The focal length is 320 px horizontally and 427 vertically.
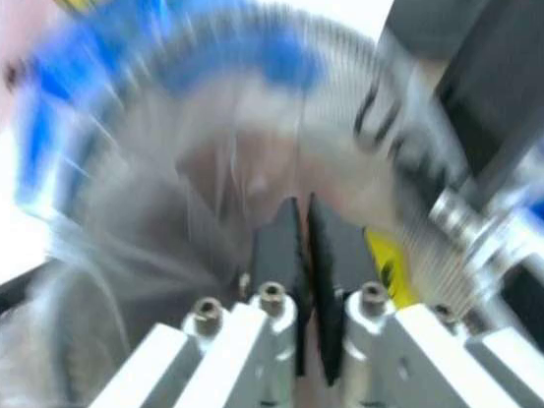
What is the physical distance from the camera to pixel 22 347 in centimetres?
45.8

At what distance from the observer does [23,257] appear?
0.44 metres

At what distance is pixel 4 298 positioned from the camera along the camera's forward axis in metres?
0.46

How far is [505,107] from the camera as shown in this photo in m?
0.60

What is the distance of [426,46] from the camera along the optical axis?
90.4 centimetres

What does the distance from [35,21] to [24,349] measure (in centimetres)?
35.5

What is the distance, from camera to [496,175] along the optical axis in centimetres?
66.5

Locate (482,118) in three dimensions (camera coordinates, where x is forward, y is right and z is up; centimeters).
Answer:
(63.0, 41.8, 12.7)

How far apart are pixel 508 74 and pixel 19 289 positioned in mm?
848

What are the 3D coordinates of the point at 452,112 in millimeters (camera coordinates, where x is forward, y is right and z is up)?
(677, 384, 146)

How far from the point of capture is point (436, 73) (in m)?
0.91

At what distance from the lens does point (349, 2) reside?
20.64 inches

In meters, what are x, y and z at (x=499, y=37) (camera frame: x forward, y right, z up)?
(0.577, 0.412, 0.225)

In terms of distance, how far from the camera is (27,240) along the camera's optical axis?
0.42 m
